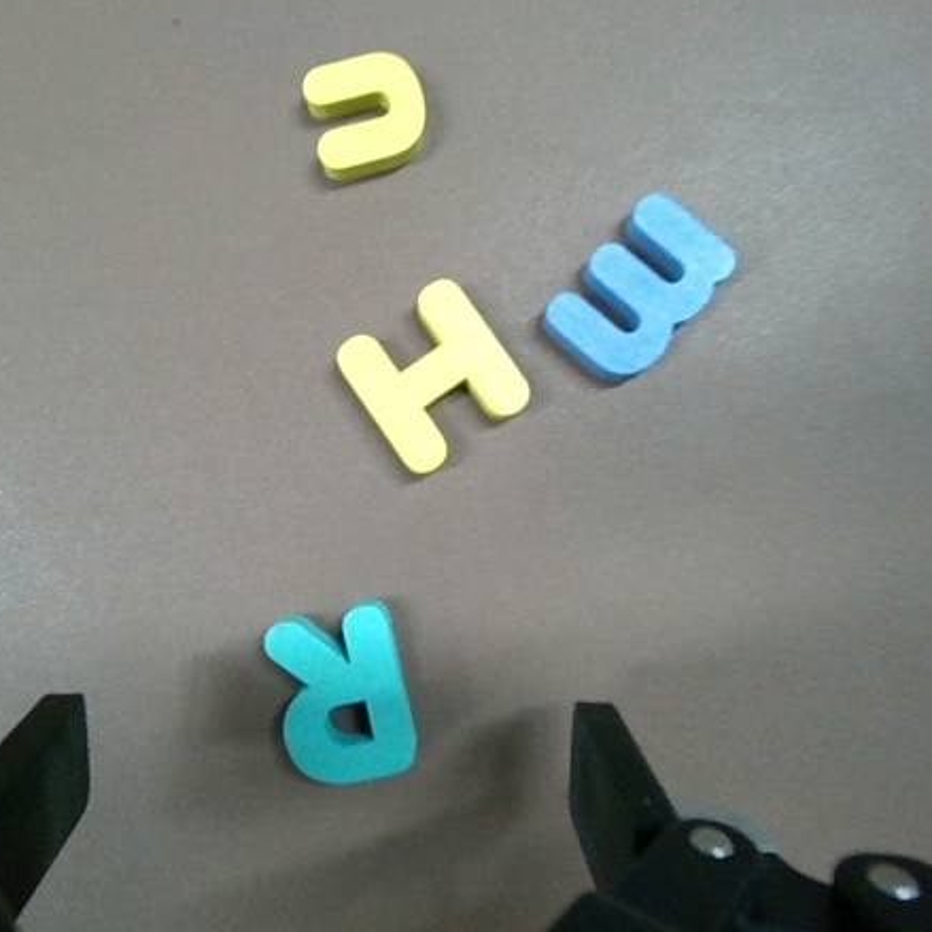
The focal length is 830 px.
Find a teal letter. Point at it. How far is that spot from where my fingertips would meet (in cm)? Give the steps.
Where the fingertips would meet: pixel (330, 742), depth ≈ 16.4 cm
Teal letter: pixel (364, 676), depth ≈ 16.3 cm
Ahead = object depth − fingertip depth = 16.3 − 16.4 = -0.1 cm
Right of the fingertips ≈ 0.7 cm
Down from the fingertips ≈ -1.4 cm
Straight-line distance = √(ahead² + right² + down²) = √((-0.1)² + 0.7² + (-1.4)²) = 1.6 cm
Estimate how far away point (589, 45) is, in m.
0.179
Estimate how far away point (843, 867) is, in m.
0.099
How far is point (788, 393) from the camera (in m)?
0.171
